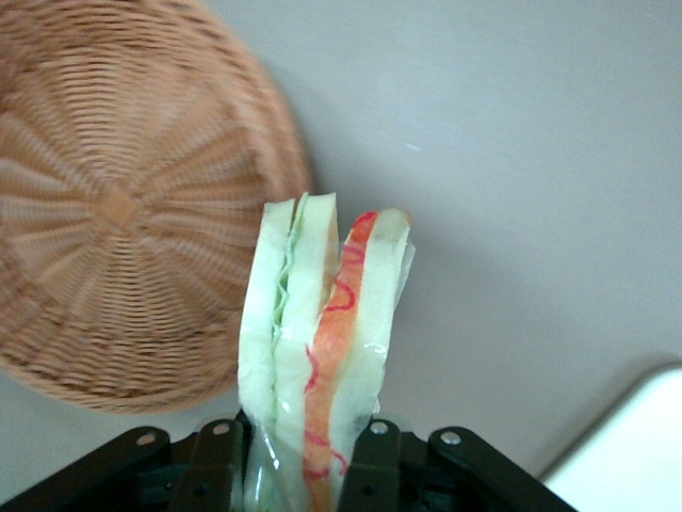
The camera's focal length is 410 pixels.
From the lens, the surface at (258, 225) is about 0.295 m away.
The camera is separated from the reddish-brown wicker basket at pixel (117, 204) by 0.301 m.
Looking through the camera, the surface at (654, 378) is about 0.308 m away.
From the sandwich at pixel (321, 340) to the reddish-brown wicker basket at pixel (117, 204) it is 0.244 m.
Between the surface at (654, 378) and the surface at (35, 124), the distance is 0.488 m.
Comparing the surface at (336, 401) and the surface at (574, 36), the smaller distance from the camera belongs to the surface at (336, 401).
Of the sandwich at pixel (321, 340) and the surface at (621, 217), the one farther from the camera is the surface at (621, 217).
